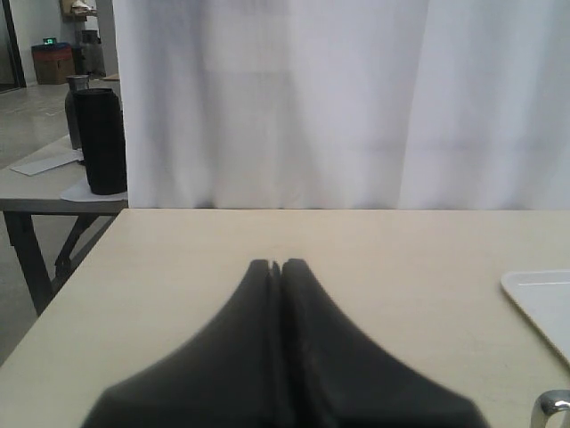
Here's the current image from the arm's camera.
Q: Which is at less depth: the tray or point 377,118? Reply in plain English.
A: Measured from the camera, the closer of the tray and point 377,118 is the tray.
Q: Locate a black cylinder with one point.
A: 102,137
Q: What's the depth to point 536,390? Reply in plain English.
A: In camera coordinates, point 536,390 has a depth of 381 mm.
Q: Please tell me the depth of point 297,334 as seen from the camera. Reply in plain English.
A: Point 297,334 appears at a camera distance of 79 mm.
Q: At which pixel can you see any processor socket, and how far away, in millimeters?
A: I'd need a view that shows the processor socket, and this one doesn't.
